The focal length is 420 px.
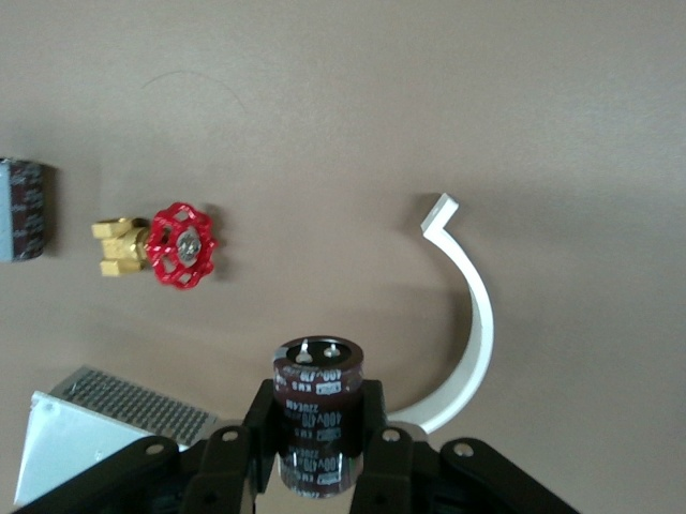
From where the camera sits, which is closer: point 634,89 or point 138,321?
point 634,89

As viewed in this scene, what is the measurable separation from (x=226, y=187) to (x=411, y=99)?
126 millimetres

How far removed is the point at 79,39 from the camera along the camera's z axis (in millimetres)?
247

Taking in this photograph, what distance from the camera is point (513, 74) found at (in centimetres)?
23.7

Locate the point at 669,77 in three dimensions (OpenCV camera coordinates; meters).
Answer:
(0.182, -0.104, 0.233)

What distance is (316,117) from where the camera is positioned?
250 mm

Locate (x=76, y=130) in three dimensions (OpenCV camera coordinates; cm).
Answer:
(-17.1, -8.3, 26.1)

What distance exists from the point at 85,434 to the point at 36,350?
7.9cm

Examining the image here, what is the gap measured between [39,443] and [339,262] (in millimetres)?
238

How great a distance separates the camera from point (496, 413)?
0.294m

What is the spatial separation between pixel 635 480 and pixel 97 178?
1.420 feet

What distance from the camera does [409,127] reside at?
0.248 meters

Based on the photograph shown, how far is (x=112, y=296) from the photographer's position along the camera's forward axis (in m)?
0.289

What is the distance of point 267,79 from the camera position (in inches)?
9.69

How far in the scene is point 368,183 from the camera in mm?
258

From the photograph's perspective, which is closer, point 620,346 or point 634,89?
point 634,89

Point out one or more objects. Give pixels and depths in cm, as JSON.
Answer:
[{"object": "red valve", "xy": [181, 245], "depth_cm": 23.8}, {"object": "white curved strip", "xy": [483, 321], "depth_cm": 25.2}, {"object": "electrolytic capacitor", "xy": [317, 412], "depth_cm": 12.4}]

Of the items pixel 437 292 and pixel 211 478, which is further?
pixel 437 292
